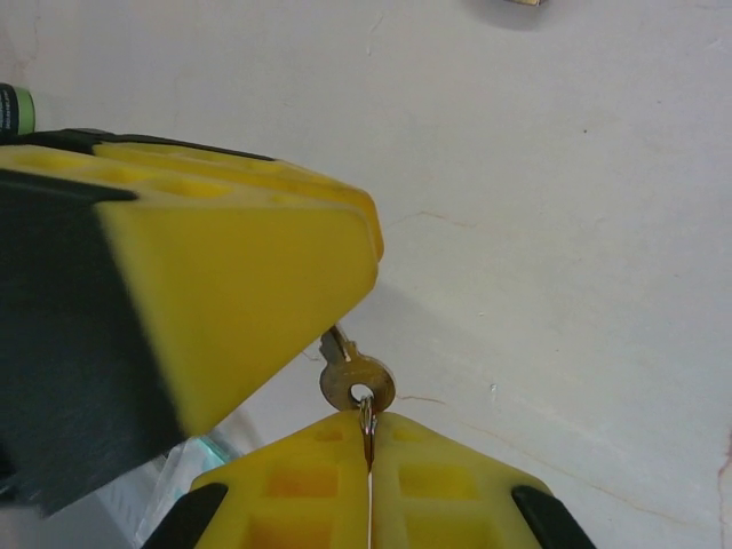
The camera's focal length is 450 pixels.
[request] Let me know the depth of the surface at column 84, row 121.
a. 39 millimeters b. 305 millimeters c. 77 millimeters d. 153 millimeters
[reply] b
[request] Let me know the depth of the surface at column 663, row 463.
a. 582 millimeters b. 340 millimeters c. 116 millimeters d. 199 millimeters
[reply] c
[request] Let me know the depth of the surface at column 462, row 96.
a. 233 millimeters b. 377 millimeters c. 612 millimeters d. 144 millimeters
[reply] d
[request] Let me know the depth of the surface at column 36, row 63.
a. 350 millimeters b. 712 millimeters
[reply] a
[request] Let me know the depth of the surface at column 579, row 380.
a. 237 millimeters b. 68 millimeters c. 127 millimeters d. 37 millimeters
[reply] c
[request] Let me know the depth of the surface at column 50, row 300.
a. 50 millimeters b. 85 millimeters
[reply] a
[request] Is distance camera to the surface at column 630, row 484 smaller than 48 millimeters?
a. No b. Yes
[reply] a
